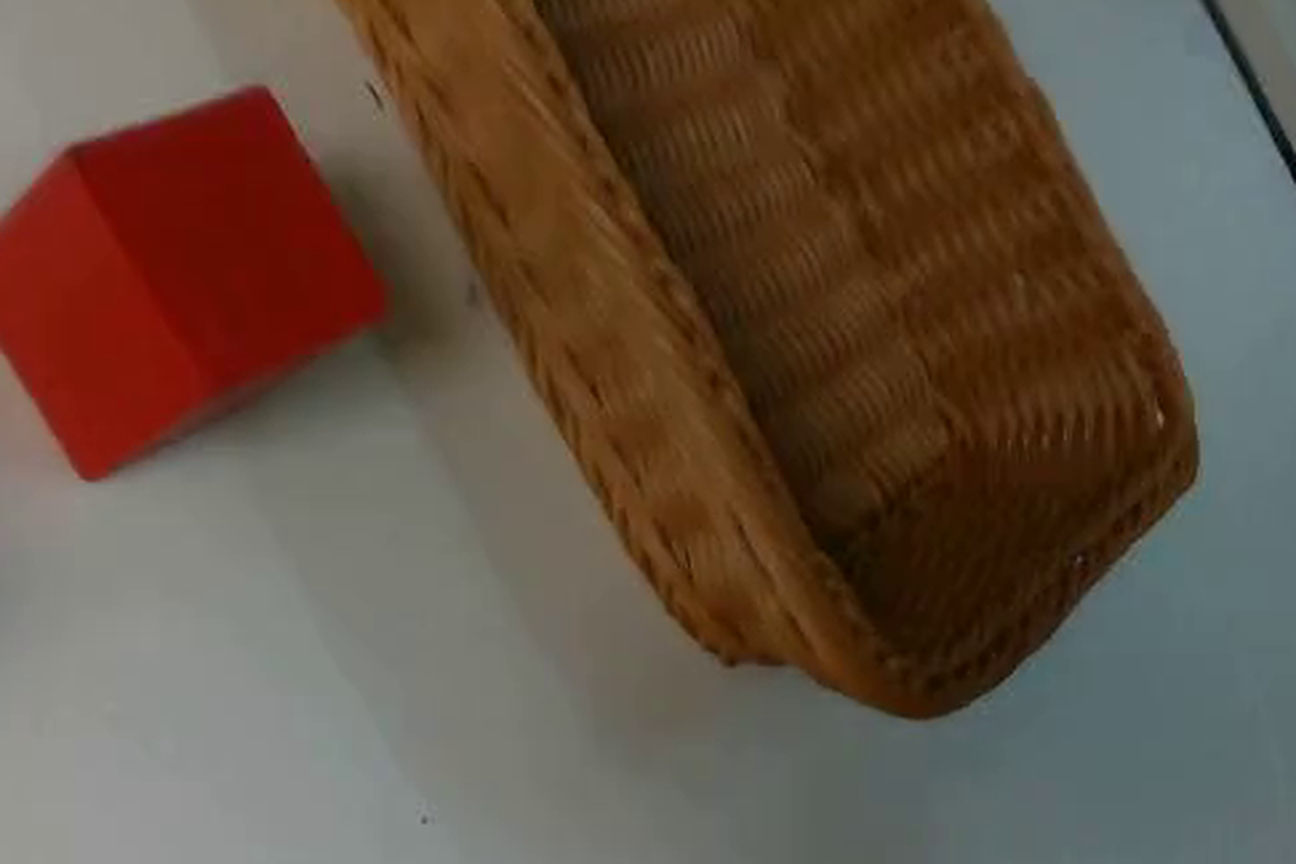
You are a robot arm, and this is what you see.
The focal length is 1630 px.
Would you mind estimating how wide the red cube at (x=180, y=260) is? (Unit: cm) ~7 centimeters
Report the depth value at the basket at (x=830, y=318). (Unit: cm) ~47 centimeters
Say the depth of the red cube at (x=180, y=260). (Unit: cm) ~28 centimeters
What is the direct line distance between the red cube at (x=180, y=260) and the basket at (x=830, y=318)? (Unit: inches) ~9 inches
